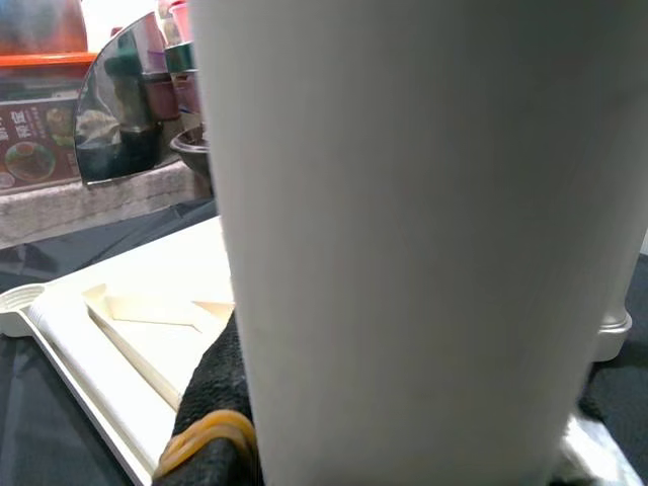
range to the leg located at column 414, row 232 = 0.046 metres
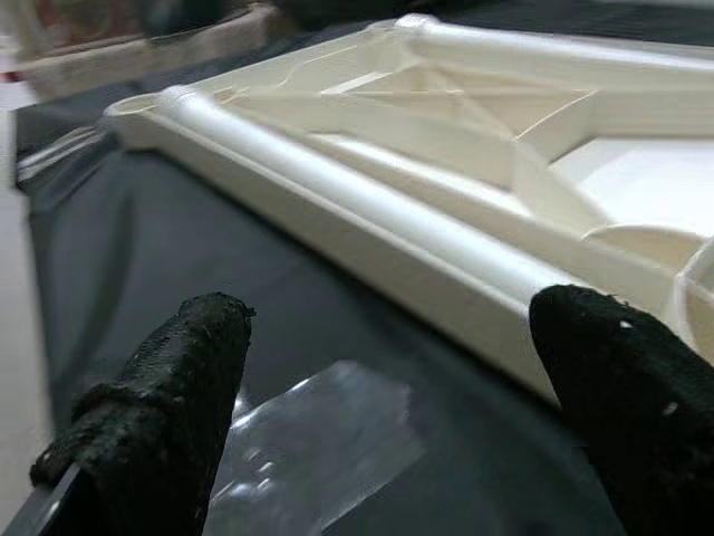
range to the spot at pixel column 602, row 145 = 0.314 metres
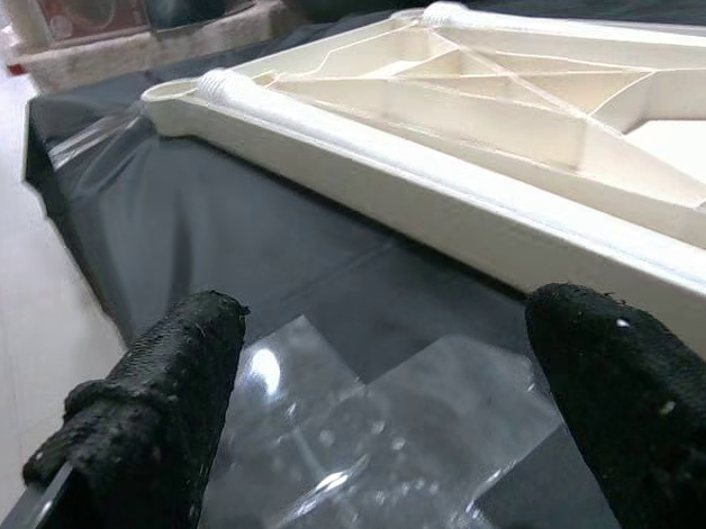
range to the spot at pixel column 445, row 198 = 0.213 metres
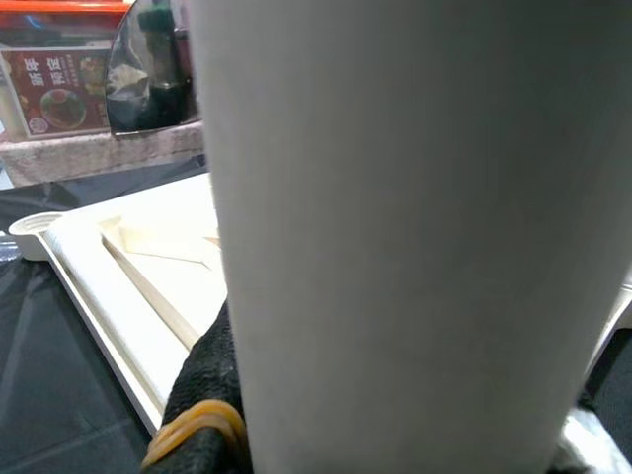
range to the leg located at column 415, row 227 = 0.043 metres
